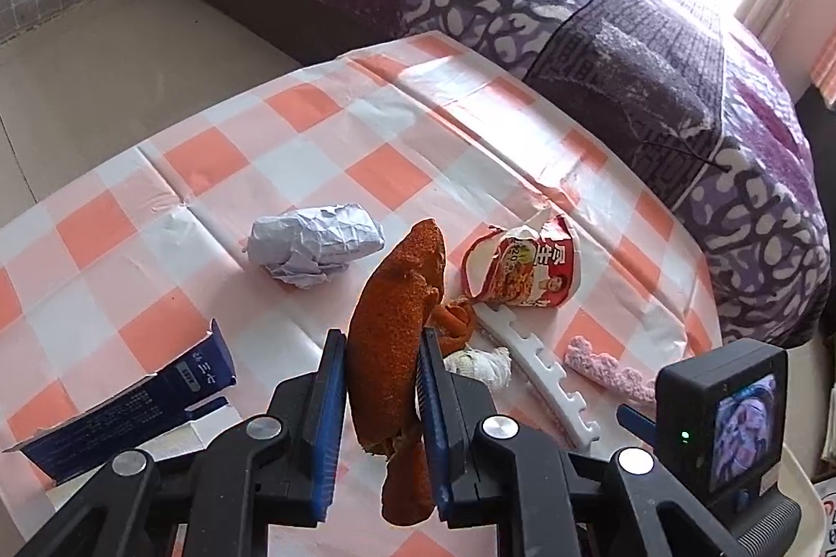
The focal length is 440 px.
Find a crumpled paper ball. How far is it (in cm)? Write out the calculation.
Pixel: (314, 244)
Endpoints: (249, 260), (381, 230)
Size in pixels = sqrt((381 - 249)^2 + (260 - 230)^2) = 135 px
Real size: about 9.1 cm
Depth = focal length * real size / size in pixels = 440 * 9.1 / 135 = 29.7 cm
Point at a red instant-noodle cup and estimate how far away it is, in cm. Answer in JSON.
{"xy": [524, 269], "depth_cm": 30.9}
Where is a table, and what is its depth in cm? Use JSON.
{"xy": [275, 162], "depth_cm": 36.5}
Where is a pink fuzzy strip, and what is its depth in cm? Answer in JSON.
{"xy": [606, 370], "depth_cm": 30.2}
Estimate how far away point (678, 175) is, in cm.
46.8
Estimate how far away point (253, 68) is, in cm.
86.0
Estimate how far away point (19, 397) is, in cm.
20.8
